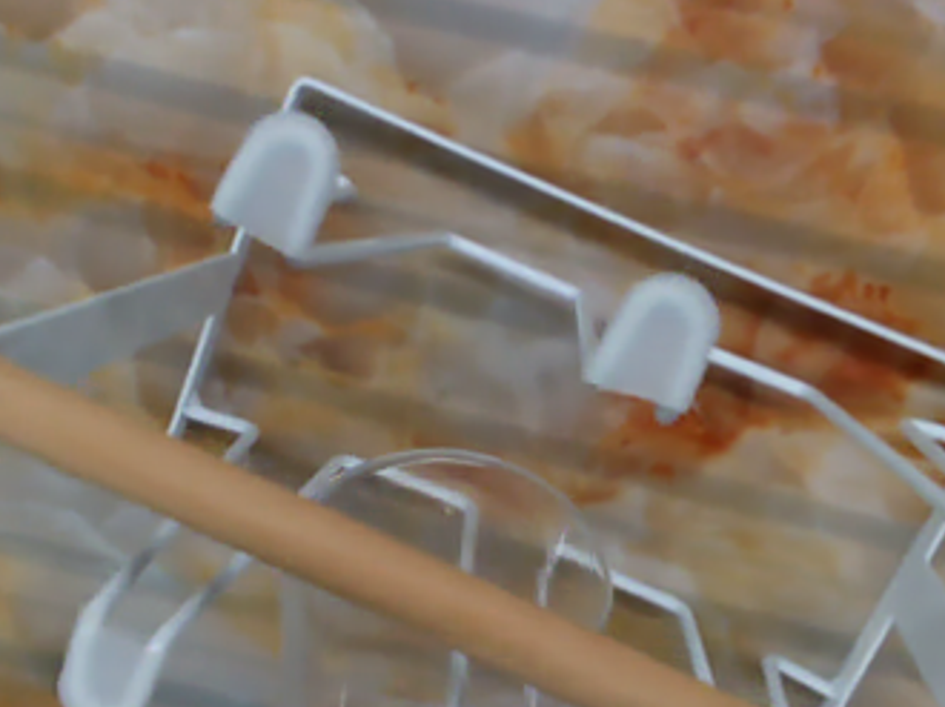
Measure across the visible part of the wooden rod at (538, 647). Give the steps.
Physical size ≈ 1.3 cm
Edges: (524, 680), (554, 615)
Size in pixels = √((554 − 524)² + (680 − 615)²) = 72 px
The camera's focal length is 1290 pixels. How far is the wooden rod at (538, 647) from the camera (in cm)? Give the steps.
Distance from the camera = focal length × physical size / size in pixels = 1290 × 1.3 / 72 = 23.3 cm
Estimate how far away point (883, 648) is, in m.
0.419
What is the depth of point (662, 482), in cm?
41.4
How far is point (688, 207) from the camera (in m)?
0.391
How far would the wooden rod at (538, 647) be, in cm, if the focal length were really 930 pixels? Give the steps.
Distance from the camera = focal length × physical size / size in pixels = 930 × 1.3 / 72 = 16.8 cm
